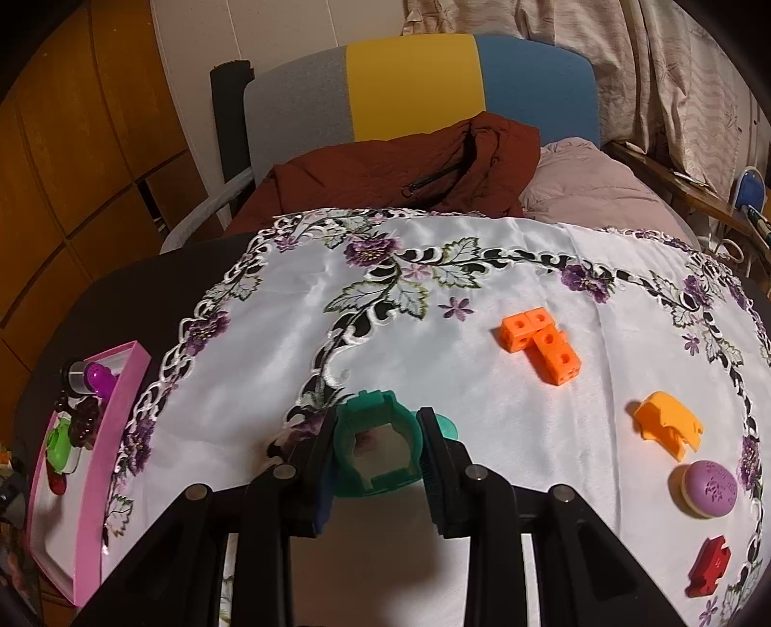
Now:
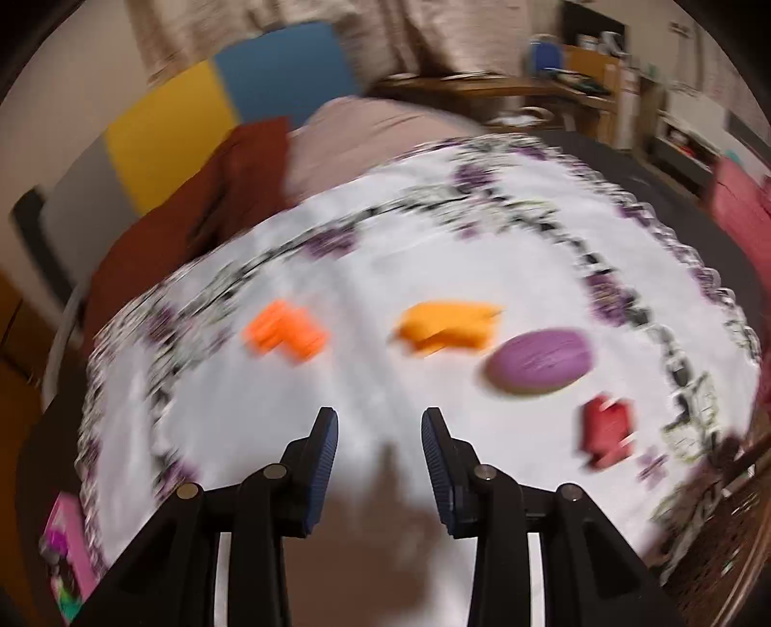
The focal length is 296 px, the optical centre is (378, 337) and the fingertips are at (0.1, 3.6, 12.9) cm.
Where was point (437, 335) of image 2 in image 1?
[666, 427]
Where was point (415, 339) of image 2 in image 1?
[642, 419]
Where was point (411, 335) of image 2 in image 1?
[641, 414]
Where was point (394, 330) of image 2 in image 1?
[631, 401]
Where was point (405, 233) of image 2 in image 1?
[648, 314]
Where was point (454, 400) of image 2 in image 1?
[651, 489]
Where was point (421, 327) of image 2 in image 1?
[658, 414]
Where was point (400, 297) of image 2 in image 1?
[639, 373]
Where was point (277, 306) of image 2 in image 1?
[543, 315]
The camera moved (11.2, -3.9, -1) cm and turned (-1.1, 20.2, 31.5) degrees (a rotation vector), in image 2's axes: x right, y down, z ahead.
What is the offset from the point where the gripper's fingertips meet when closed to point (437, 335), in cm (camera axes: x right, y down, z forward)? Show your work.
Match in image 1: (666, 427)
Lens distortion: too large to triangulate
Estimated depth ≈ 19.9 cm
Right of the camera = (x − centre x) × depth / focal length = (437 − 378) × 19.9 / 296 = 4.0 cm
Down from the camera = (y − centre y) × depth / focal length = (335 − 337) × 19.9 / 296 = -0.1 cm
From the fingertips = (right, down, depth) − fingertips = (4.0, -0.1, 19.9) − (0.1, 3.6, 12.9) = (3.9, -3.7, 7.0) cm
Would the fingertips close on that exact spot? no
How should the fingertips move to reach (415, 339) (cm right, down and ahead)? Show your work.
Match in image 1: (642, 419)
Lens distortion: too large to triangulate
Estimated depth ≈ 20.4 cm
Right of the camera = (x − centre x) × depth / focal length = (415 − 378) × 20.4 / 296 = 2.5 cm
Down from the camera = (y − centre y) × depth / focal length = (339 − 337) × 20.4 / 296 = 0.1 cm
From the fingertips = (right, down, depth) − fingertips = (2.5, 0.1, 20.4) − (0.1, 3.6, 12.9) = (2.4, -3.5, 7.5) cm
Would the fingertips close on that exact spot? no
